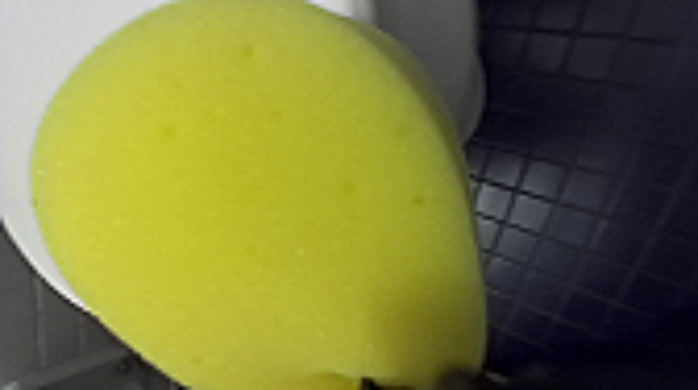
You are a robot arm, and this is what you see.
the spot at (650,180) depth from viewpoint	42.7 cm.
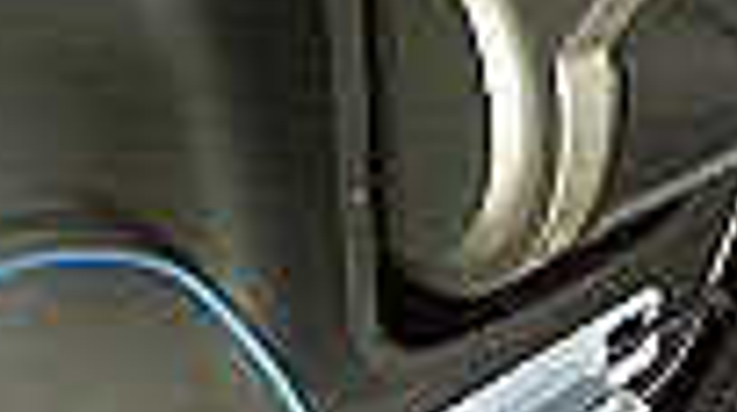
the spot at (321,148) depth from viewpoint	18.3 cm.
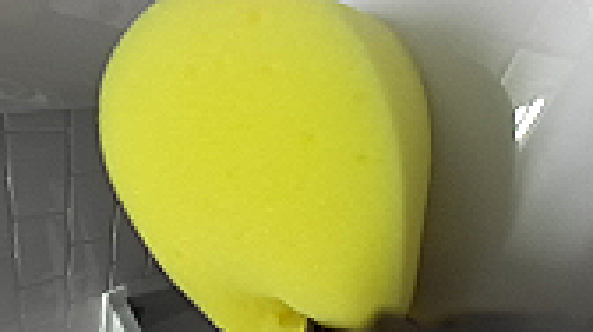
the spot at (72,93) depth from viewpoint	33.9 cm.
